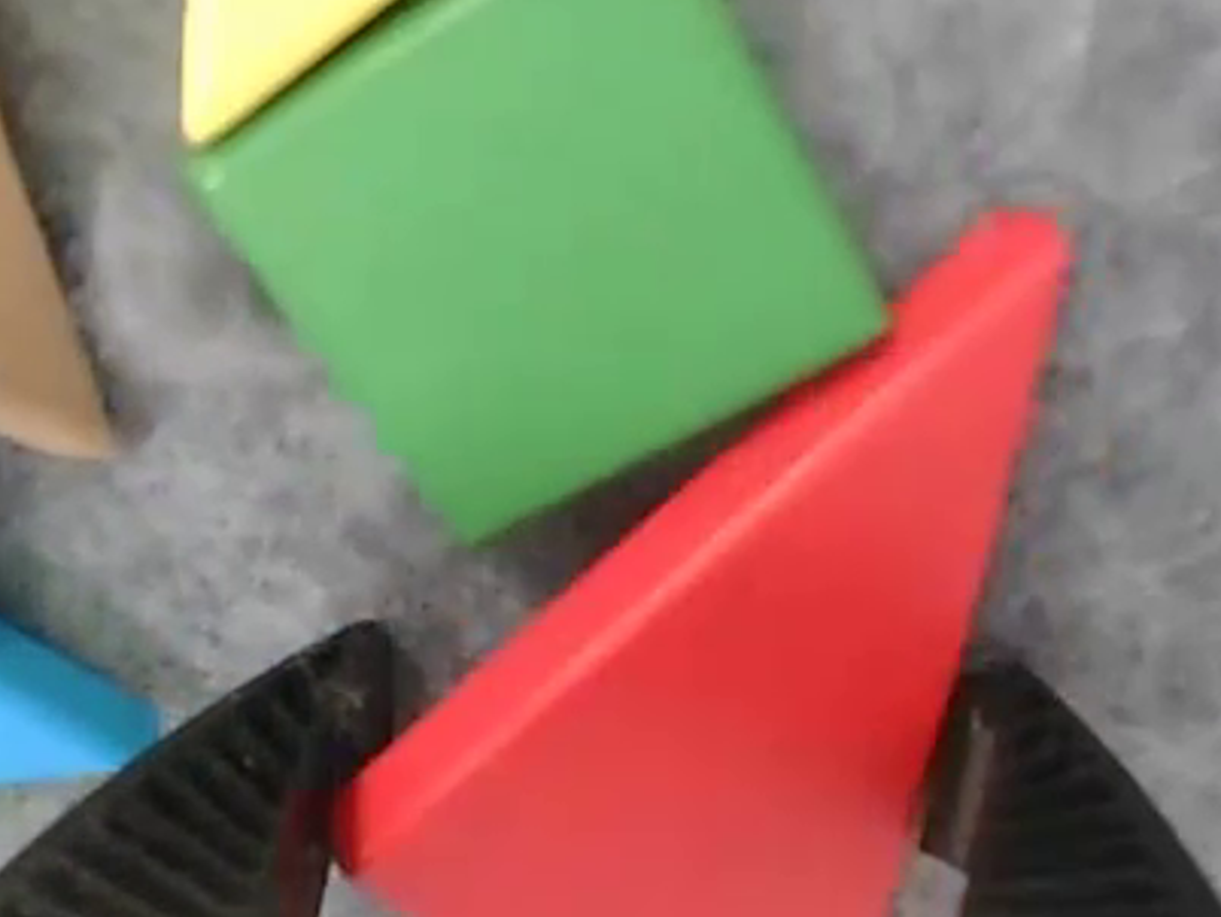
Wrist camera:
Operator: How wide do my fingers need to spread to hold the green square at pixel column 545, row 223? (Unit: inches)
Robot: approx. 1.5 in
